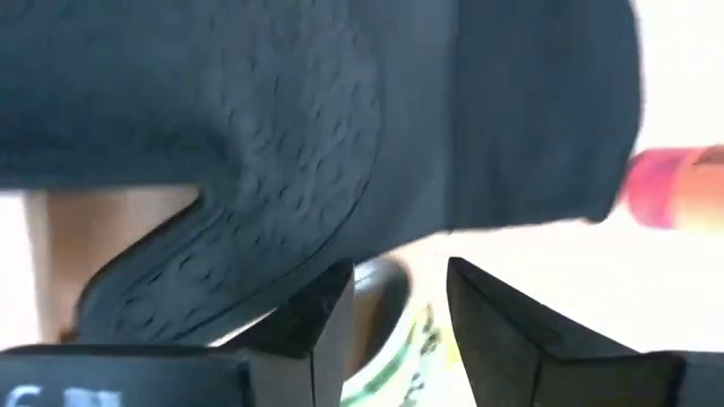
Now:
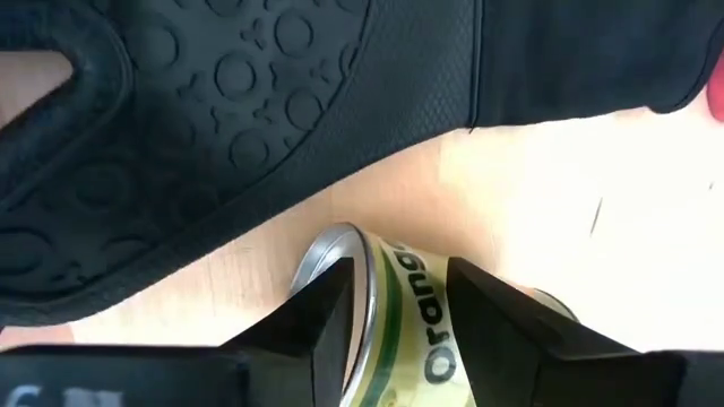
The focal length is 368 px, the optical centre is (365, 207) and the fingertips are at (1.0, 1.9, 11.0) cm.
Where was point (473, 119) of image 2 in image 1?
[449, 223]
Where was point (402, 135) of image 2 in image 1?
[399, 233]
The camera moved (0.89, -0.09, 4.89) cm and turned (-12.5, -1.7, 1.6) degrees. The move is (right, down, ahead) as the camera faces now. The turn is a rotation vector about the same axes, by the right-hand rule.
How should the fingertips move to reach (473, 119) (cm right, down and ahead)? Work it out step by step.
Match in image 1: (449, 223)
Lens distortion: small, but the point shifts too little to triangulate reliably
Depth by eye: about 13.8 cm
Right of the camera = (x - centre x) * depth / focal length = (473 - 365) * 13.8 / 368 = 4.0 cm
Down from the camera = (y - centre y) * depth / focal length = (119 - 207) * 13.8 / 368 = -3.3 cm
From the fingertips = (right, down, depth) - fingertips = (4.0, -3.3, 13.8) - (1.0, 1.9, 11.0) = (3.0, -5.2, 2.8) cm
Between the fingers? no
